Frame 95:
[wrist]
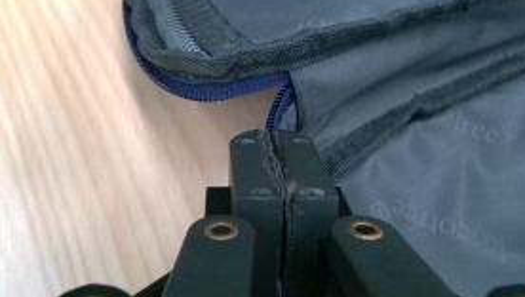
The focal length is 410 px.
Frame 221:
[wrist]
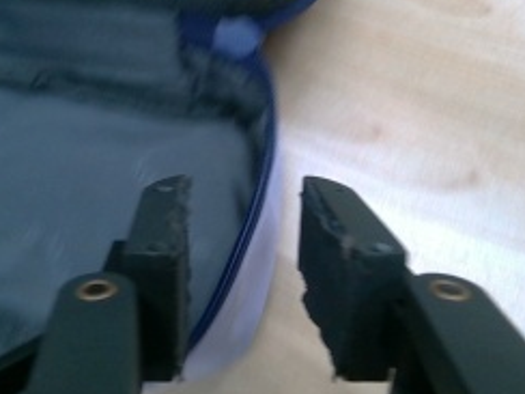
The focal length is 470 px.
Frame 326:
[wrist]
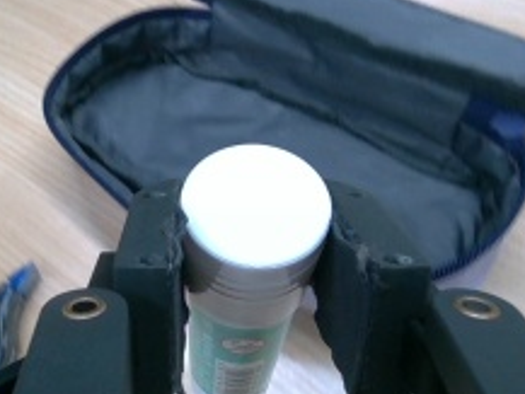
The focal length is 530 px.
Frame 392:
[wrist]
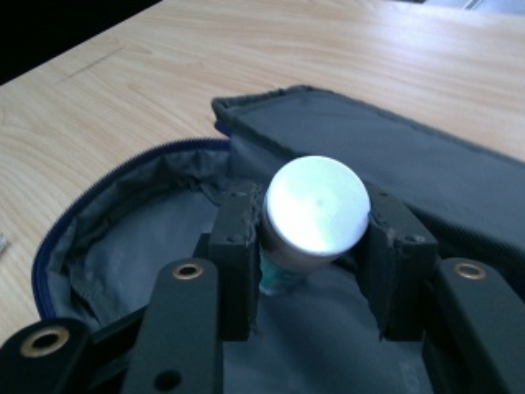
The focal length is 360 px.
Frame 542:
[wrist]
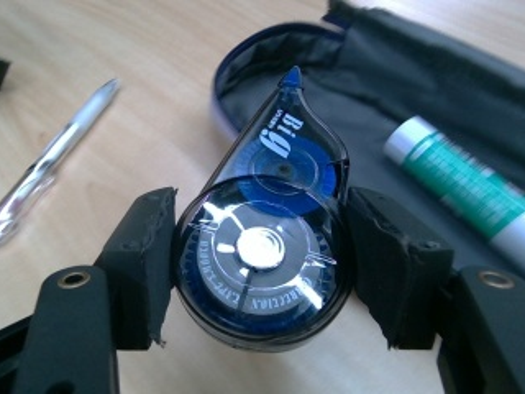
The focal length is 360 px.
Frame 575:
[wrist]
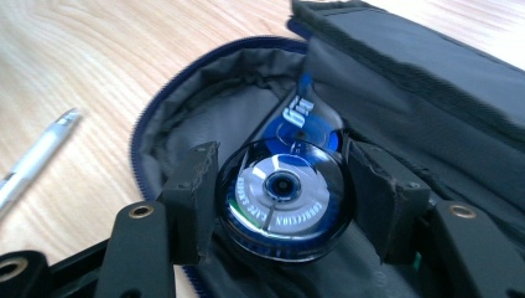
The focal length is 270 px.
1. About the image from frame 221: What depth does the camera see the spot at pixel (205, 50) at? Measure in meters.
The spot at pixel (205, 50) sits about 0.150 m away.
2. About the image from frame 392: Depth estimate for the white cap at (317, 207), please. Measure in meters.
It's roughly 0.089 m from the lens.
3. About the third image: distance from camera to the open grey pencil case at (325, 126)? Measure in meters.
That's 0.271 m.
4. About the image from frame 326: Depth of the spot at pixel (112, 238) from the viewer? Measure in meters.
Around 0.247 m.
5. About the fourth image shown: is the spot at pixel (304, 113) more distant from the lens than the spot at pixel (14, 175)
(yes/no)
no
